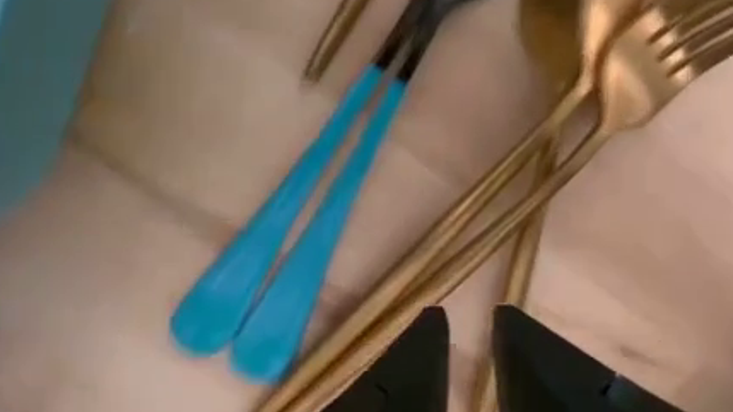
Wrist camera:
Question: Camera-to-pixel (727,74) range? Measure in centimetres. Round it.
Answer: 14 cm

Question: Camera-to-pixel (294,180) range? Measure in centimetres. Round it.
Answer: 15 cm

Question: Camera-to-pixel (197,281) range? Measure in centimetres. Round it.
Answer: 16 cm

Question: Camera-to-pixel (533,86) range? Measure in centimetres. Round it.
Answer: 14 cm

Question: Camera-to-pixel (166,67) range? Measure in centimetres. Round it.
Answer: 15 cm

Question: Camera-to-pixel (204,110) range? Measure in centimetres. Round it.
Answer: 15 cm

